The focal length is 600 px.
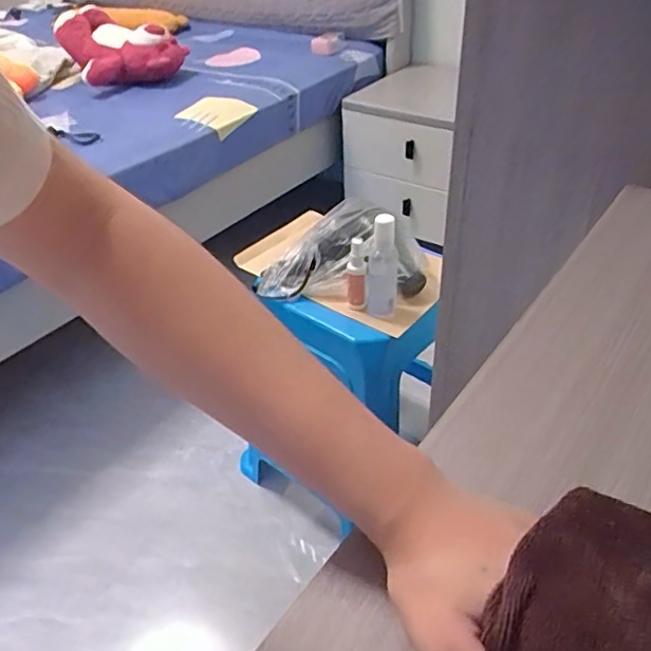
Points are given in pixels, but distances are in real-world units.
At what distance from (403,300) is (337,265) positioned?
117mm

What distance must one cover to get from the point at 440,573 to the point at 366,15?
1.806 meters

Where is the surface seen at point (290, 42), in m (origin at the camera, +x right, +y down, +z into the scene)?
(-0.116, -0.927, 1.960)

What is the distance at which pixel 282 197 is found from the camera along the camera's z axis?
1928mm

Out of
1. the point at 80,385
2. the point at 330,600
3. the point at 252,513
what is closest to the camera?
the point at 330,600

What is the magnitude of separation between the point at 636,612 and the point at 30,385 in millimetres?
1596

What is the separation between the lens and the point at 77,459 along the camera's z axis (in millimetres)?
1415

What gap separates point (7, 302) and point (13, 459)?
46.1 cm

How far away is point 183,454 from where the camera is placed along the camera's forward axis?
1.399 m

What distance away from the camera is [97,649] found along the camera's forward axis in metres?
1.044

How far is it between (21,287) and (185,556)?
593 mm

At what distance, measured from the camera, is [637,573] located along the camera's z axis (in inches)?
8.82

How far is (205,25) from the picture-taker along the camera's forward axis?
2.155 meters

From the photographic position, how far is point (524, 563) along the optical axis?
8.58 inches

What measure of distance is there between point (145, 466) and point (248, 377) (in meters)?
1.191

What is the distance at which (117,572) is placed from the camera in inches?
44.62

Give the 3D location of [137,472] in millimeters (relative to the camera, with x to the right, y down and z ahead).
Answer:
(-424, 333, 1350)

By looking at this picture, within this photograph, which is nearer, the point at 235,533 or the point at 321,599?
the point at 321,599

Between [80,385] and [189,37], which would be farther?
[189,37]

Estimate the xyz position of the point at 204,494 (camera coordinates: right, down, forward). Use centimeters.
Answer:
(-25.6, 35.6, 126.4)

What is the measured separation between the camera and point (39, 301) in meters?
1.141

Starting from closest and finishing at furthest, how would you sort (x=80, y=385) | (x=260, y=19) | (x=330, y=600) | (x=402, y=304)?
1. (x=330, y=600)
2. (x=402, y=304)
3. (x=80, y=385)
4. (x=260, y=19)

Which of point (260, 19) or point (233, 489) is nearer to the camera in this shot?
point (233, 489)
